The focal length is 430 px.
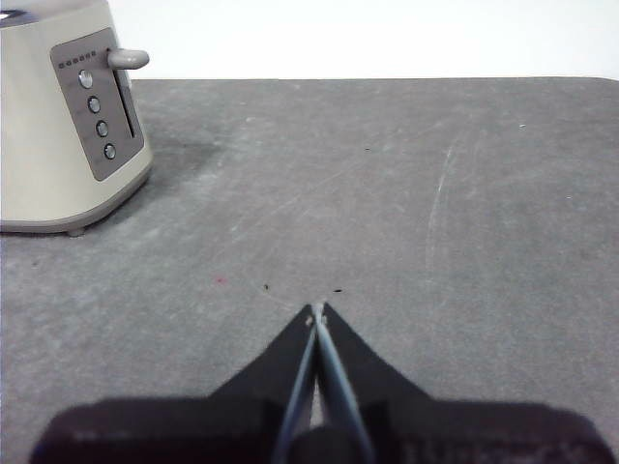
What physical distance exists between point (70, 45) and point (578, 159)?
476 millimetres

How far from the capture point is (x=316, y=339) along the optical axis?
110mm

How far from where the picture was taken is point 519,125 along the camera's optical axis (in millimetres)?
534

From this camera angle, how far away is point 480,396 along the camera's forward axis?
0.775 feet

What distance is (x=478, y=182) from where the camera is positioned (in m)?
0.426

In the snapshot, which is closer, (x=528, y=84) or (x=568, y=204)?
(x=568, y=204)

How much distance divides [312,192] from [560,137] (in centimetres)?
29.7

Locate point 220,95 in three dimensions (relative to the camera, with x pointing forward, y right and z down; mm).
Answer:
(692, -154, -215)

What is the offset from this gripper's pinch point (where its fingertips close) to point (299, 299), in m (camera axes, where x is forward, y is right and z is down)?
(0.182, -0.014, 0.019)

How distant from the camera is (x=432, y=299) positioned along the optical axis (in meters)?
0.298

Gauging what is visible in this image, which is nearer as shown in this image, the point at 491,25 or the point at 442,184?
the point at 442,184

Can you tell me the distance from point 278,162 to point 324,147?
0.206ft

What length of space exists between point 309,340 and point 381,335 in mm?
180

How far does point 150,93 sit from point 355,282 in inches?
22.34

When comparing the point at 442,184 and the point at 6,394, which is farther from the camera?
the point at 442,184

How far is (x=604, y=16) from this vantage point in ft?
2.041

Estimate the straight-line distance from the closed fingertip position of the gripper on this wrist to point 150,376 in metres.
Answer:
0.176

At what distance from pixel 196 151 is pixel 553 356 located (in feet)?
1.386

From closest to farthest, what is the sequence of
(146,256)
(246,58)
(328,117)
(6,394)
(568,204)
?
1. (6,394)
2. (146,256)
3. (568,204)
4. (328,117)
5. (246,58)

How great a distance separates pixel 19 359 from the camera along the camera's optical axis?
0.273m

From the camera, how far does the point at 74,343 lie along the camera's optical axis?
0.923 feet

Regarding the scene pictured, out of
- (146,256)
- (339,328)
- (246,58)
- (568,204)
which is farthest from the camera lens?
(246,58)

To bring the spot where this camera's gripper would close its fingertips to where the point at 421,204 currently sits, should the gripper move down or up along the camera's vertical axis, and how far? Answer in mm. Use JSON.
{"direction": "up", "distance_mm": 53}

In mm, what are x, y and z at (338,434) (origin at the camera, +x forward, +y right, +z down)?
(86, 4, 40)

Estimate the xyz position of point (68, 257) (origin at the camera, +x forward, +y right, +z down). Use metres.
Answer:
(0.357, -0.203, 0.022)

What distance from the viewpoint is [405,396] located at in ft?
0.261

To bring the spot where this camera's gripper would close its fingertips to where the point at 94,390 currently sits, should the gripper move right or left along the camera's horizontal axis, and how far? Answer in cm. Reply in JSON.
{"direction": "left", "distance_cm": 12.9}
